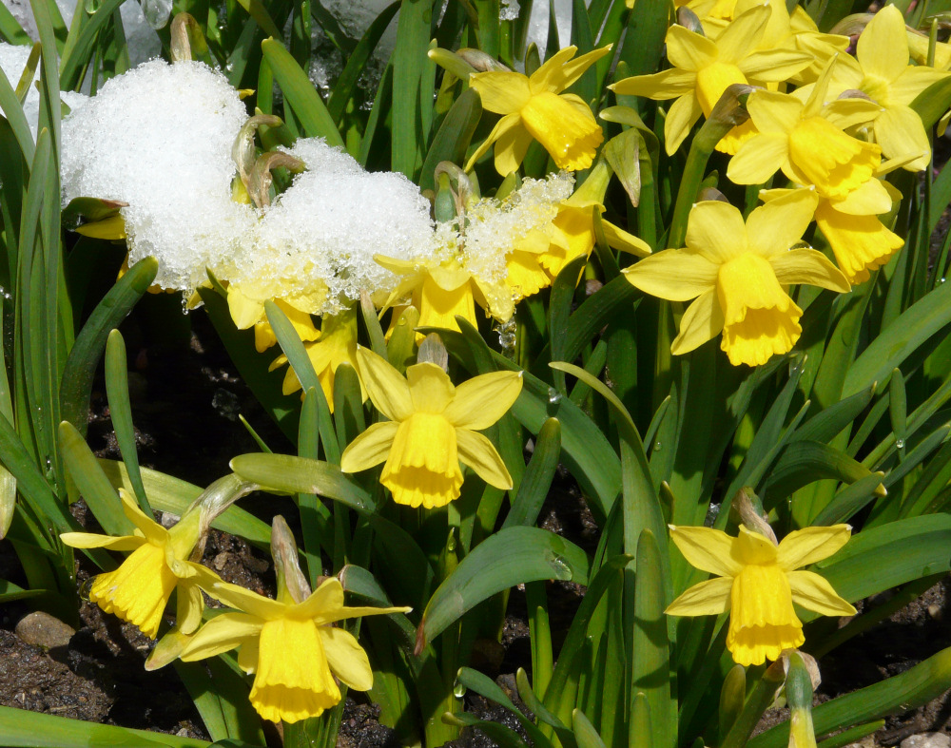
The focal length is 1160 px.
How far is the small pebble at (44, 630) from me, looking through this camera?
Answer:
The camera's distance to the small pebble at (44, 630) comes out to 0.454m.
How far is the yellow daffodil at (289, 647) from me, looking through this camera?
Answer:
The camera's distance to the yellow daffodil at (289, 647) comes out to 0.336m.
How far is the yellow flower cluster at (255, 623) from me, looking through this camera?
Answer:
The camera's distance to the yellow flower cluster at (255, 623) comes out to 0.341m.
